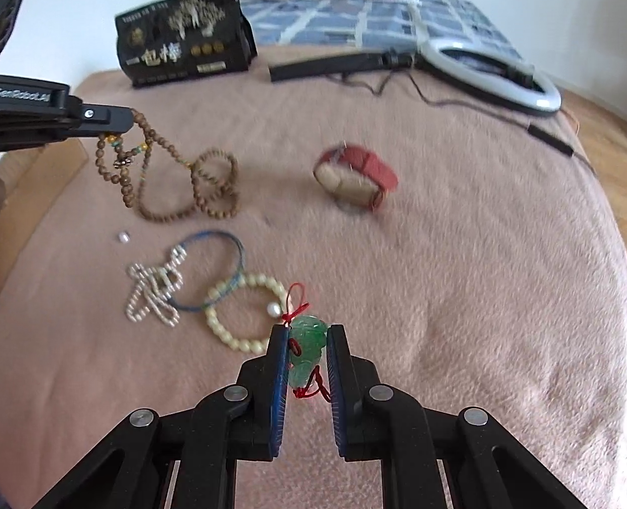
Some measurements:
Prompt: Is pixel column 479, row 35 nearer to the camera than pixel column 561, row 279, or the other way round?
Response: Pixel column 561, row 279.

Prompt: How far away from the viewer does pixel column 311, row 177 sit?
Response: I'd estimate 268 mm.

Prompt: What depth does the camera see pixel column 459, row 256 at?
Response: About 214 mm from the camera.

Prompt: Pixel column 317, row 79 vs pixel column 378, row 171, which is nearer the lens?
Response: Pixel column 378, row 171, by the look of it.

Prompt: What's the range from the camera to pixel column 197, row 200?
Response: It's roughly 263 mm from the lens.

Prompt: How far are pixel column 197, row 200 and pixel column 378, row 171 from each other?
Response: The distance is about 161 mm.

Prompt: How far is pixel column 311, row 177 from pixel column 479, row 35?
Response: Looks like 743 mm.

